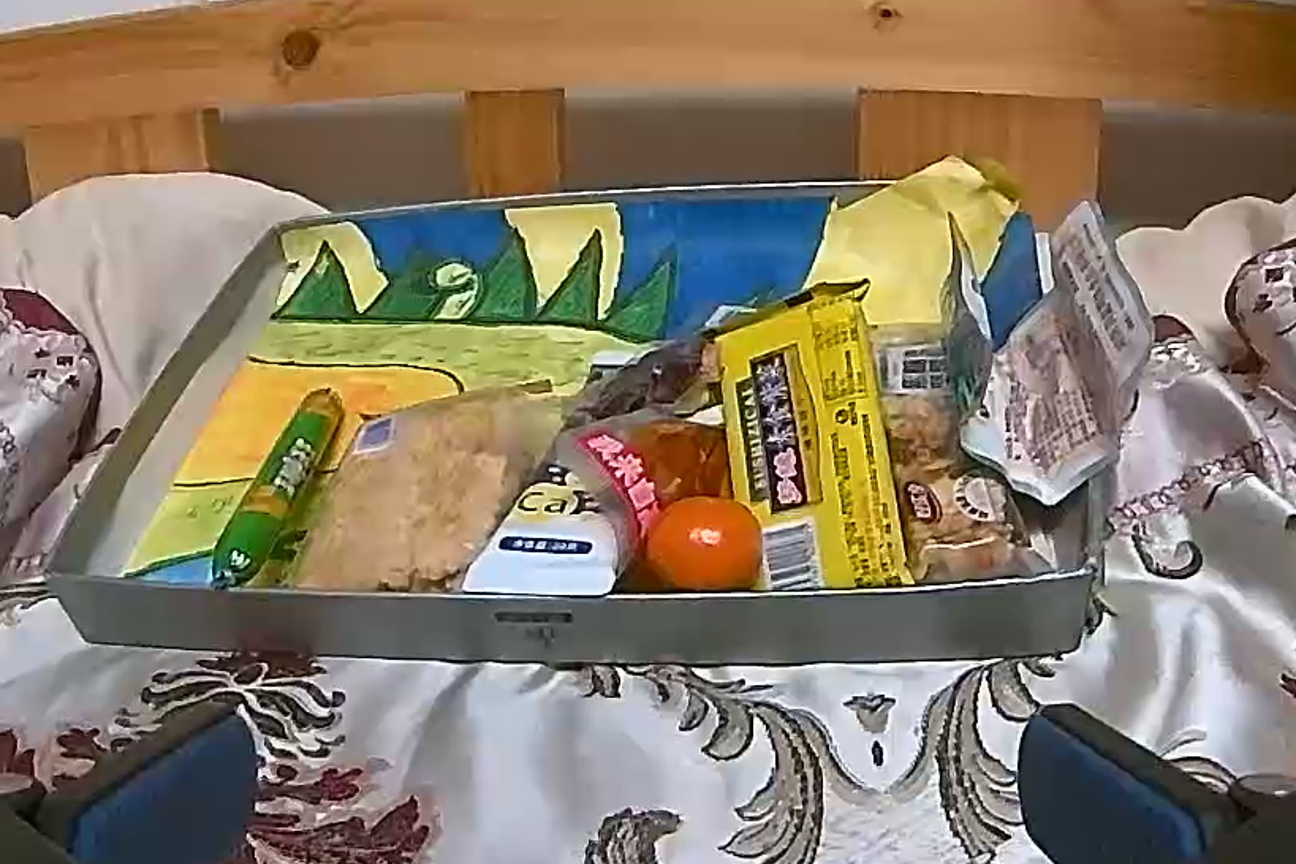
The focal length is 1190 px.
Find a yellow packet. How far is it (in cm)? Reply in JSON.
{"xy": [810, 451], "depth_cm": 35.6}
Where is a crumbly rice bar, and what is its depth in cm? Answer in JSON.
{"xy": [423, 507], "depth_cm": 39.6}
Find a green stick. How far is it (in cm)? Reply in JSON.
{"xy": [280, 491], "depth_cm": 40.3}
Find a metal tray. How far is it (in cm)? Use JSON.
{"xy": [578, 625], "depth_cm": 34.7}
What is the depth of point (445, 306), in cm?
53.9
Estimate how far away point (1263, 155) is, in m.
0.52
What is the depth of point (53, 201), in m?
0.56
